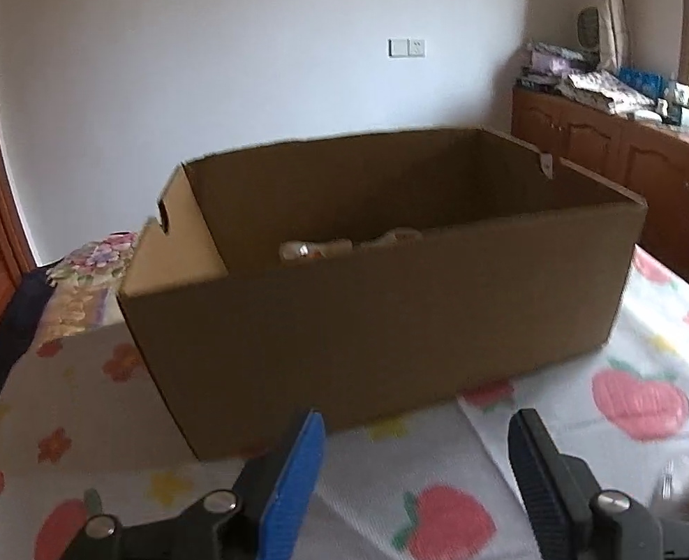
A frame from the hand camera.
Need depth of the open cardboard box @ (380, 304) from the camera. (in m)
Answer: 0.206
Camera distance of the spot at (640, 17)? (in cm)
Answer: 136.1
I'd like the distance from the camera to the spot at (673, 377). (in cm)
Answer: 24.7
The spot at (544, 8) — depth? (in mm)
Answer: 1738
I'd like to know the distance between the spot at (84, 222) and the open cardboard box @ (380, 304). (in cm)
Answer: 207.1
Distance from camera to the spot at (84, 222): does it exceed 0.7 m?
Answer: yes
